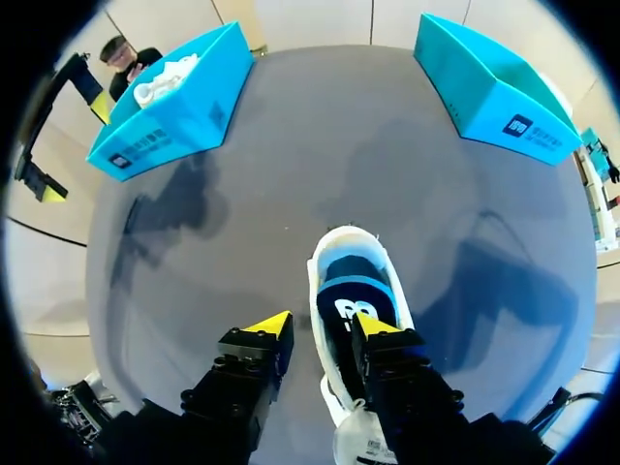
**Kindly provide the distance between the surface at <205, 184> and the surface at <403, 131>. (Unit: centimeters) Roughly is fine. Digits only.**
32

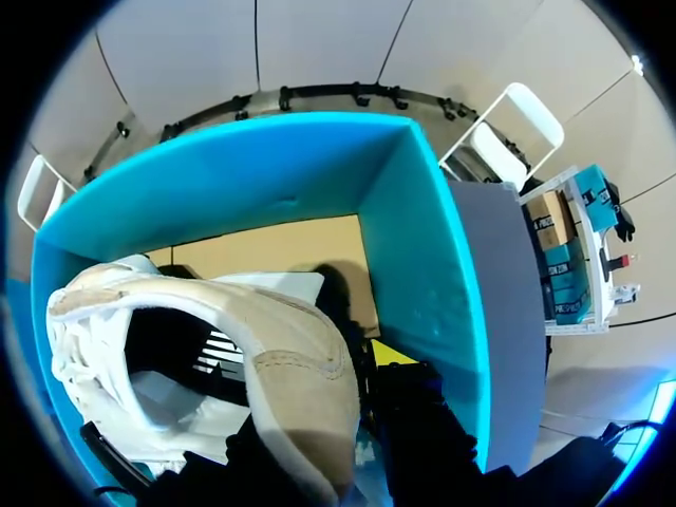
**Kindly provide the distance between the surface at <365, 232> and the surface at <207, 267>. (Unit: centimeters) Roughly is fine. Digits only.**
17

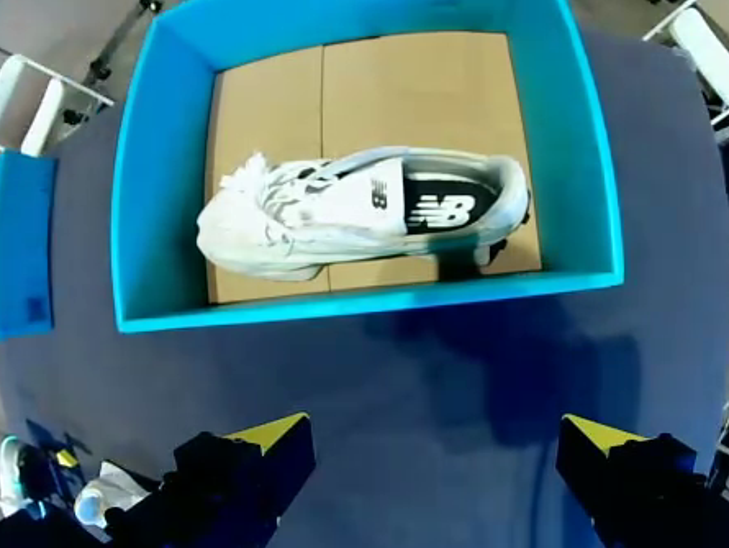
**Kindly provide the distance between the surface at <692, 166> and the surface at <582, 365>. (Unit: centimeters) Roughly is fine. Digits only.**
31

